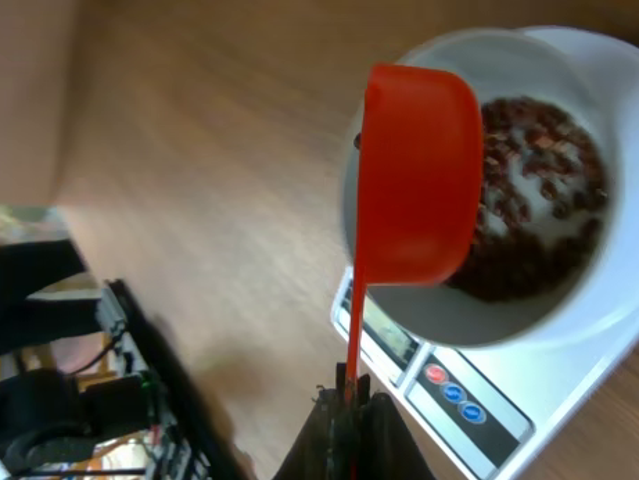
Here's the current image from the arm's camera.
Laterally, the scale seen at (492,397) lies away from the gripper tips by 0.067 m to the right.
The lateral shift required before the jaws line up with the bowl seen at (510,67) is 0.057 m to the right.
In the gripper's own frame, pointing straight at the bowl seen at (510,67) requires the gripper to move up.
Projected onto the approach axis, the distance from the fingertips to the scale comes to 0.110 m.
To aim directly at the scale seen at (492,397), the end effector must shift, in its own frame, down.
